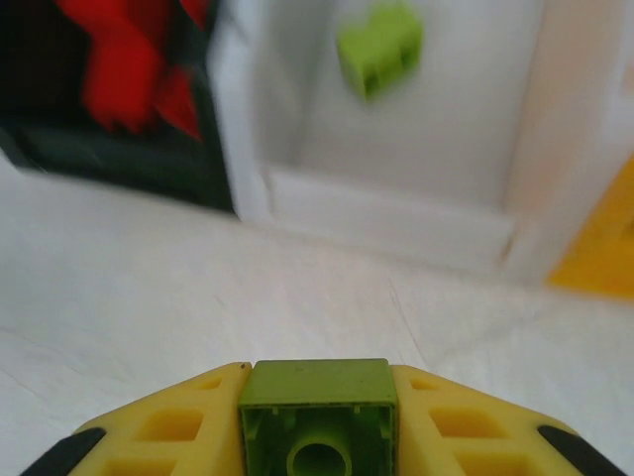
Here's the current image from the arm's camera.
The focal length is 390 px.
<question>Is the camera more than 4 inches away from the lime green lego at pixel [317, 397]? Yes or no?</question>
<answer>No.</answer>
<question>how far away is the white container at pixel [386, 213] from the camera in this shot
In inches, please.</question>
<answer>5.6 inches.</answer>
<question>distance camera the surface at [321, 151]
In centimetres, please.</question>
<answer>19.1 centimetres.</answer>
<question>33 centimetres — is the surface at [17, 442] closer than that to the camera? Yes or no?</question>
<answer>Yes.</answer>
